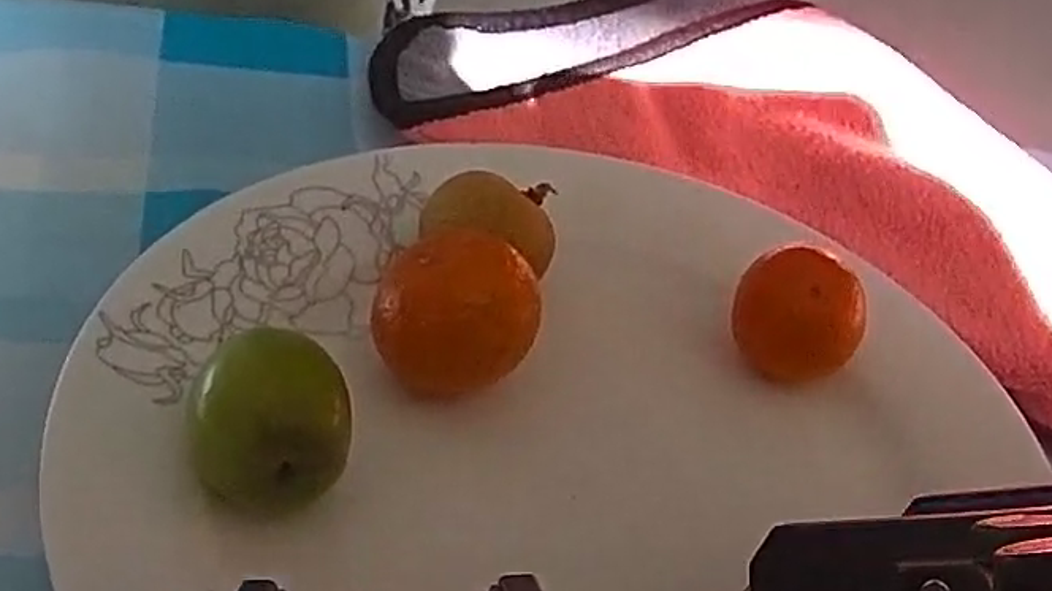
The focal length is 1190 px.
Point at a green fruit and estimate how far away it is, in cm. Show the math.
Position in the image: (266, 412)
Edge pixels: (270, 328), (270, 510)
Apparent span = 510 − 328 = 182 px
True span ≈ 3.2 cm
Depth = focal length × true span / apparent span = 1190 × 3.2 / 182 = 20.9 cm
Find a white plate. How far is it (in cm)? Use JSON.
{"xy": [628, 469], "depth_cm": 22.9}
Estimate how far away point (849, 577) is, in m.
0.160
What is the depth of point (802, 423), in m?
0.243
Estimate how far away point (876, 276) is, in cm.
27.1
